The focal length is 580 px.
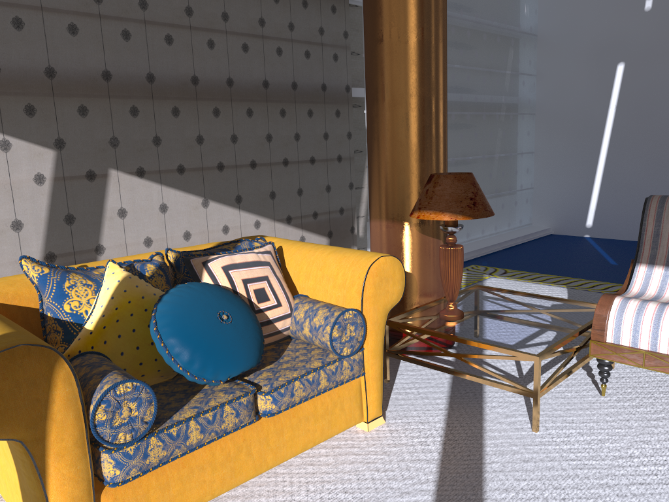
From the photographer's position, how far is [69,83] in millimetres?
3622

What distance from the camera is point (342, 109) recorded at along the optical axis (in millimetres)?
5379

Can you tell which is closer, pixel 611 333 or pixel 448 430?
pixel 448 430

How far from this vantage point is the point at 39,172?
3.55 m

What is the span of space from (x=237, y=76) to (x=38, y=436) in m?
3.44

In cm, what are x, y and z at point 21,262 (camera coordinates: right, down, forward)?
(-124, 2, 221)

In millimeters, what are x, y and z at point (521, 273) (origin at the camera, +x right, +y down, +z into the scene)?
(1714, 161, 5686)

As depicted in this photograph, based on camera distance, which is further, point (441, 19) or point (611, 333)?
point (441, 19)

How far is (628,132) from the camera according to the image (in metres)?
7.04

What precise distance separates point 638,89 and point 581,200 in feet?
4.89

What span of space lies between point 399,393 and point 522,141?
545 cm

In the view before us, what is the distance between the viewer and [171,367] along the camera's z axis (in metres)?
2.31

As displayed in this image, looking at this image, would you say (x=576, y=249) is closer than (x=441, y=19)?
No

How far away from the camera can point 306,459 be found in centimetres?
249

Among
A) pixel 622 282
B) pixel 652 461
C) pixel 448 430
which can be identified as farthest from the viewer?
pixel 622 282

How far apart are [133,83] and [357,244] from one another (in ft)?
8.52

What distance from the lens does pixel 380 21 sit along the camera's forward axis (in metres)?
3.31

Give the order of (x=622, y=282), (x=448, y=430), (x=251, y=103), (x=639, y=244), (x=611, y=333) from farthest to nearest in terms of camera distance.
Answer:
1. (x=622, y=282)
2. (x=251, y=103)
3. (x=639, y=244)
4. (x=611, y=333)
5. (x=448, y=430)

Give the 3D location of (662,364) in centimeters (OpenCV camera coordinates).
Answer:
(147, 50, 269)

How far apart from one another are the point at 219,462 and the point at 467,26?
18.7 ft

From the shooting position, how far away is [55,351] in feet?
5.49

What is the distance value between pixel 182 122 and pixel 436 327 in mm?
7919

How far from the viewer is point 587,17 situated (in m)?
7.14
